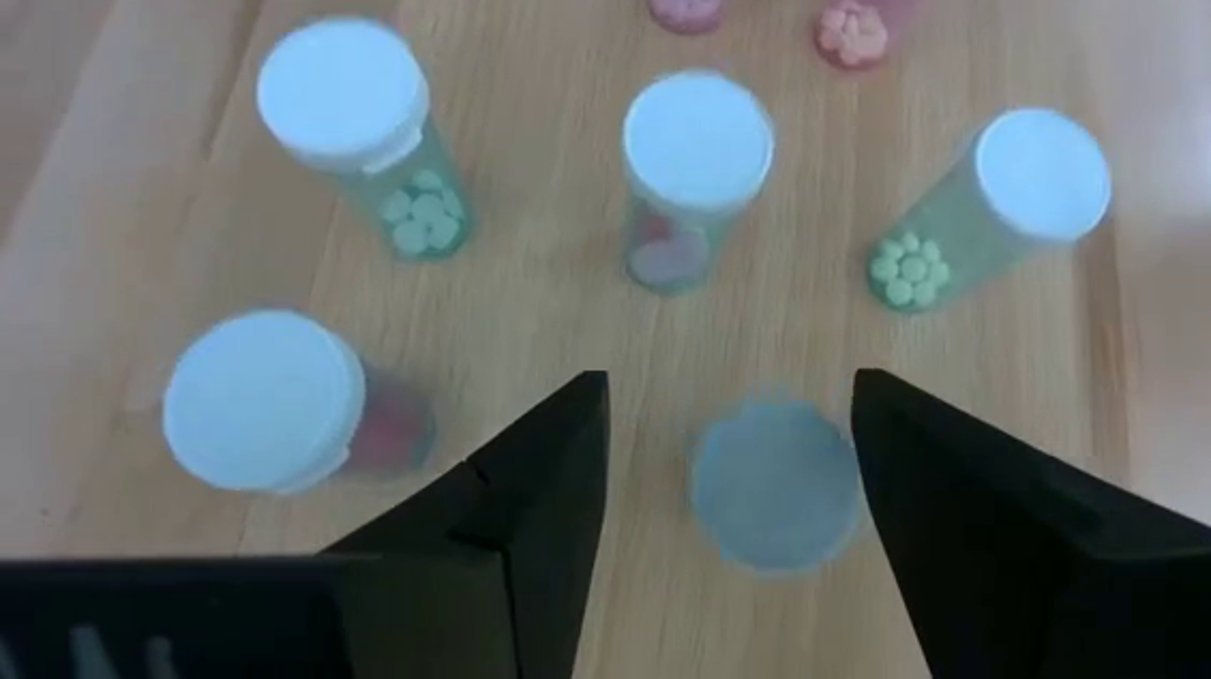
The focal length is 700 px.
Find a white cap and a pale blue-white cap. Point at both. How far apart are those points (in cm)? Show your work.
White cap: at (264, 397), depth: about 10.0 cm
Pale blue-white cap: at (339, 78), depth: about 11.5 cm
Difference across the image: about 5.1 cm
Depth difference = 11.5 - 10.0 = 1.5 cm
Distance = sqrt(difference across the image^2 + depth difference^2) = sqrt(5.1^2 + 1.5^2) = 5.3 cm
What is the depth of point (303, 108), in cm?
11.3
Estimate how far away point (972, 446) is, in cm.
8.0
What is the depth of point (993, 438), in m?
0.082
